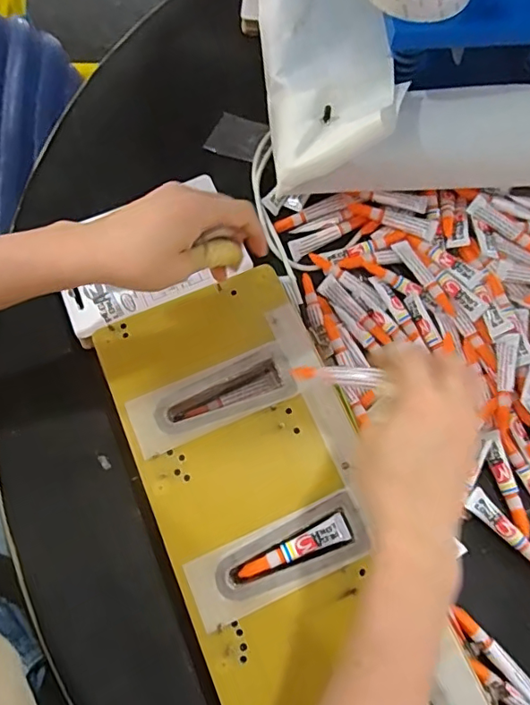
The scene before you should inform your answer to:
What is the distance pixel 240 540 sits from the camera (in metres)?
0.383

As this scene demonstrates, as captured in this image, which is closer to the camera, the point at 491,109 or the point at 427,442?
the point at 427,442

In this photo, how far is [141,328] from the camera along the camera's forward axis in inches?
17.04

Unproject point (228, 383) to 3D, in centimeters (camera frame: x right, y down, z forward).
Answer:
(-3.0, 2.6, 42.7)

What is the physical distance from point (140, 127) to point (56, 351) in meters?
0.265

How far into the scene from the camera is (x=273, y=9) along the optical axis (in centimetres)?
49.1

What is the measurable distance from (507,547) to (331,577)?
156 mm

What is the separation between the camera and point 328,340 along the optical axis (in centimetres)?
44.8

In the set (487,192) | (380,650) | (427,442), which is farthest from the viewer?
(487,192)

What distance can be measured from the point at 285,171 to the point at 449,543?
0.322m

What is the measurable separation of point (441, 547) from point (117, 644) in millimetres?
270

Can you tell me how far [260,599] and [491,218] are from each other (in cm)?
39.7

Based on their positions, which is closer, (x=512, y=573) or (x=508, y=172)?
(x=512, y=573)

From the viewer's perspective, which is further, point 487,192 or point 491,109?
point 487,192

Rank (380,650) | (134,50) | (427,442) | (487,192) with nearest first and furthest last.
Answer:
(380,650)
(427,442)
(487,192)
(134,50)

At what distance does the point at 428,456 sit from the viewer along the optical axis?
281mm

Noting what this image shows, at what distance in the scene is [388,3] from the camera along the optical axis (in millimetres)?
385

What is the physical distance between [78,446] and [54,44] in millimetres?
527

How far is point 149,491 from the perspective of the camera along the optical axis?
1.287ft

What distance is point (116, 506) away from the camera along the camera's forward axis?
424 mm

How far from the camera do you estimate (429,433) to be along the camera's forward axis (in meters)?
0.286

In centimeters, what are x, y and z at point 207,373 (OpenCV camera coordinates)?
(-4.7, 1.7, 42.1)

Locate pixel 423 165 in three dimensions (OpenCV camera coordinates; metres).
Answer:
(0.148, -0.174, 0.477)
